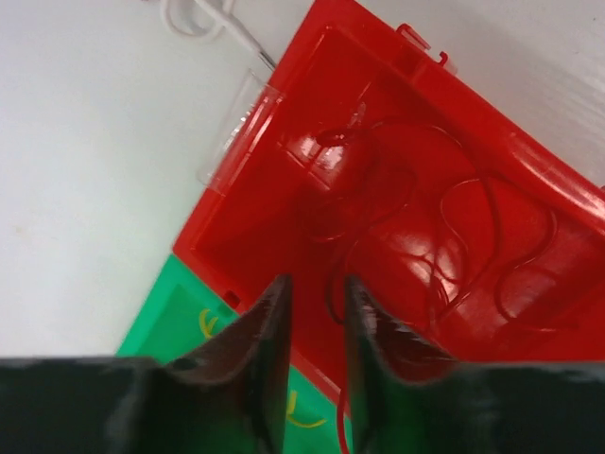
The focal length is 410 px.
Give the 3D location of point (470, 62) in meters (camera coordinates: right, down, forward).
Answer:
(0.075, -0.073, 0.177)

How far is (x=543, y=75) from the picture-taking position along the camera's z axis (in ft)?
0.547

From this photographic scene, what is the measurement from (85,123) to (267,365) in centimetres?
26.3

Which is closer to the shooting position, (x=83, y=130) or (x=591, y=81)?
(x=591, y=81)

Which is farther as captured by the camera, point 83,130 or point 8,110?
point 8,110

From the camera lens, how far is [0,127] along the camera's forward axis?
325 millimetres

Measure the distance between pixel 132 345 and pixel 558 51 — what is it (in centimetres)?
23.5

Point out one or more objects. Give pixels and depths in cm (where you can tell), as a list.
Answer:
- red bin [237,208]: 16.9 cm
- red strand [340,416]

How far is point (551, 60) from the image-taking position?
16.4cm

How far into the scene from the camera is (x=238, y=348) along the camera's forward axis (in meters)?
0.082

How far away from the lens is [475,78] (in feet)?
0.584

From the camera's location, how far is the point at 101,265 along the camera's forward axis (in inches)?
12.65

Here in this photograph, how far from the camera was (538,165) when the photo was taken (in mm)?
112

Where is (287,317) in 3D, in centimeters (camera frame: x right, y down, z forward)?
(-0.5, 2.9, 13.1)

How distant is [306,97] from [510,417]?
0.424 ft

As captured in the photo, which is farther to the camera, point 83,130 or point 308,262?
point 83,130

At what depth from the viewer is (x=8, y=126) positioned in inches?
12.65

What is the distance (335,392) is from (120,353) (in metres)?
0.117
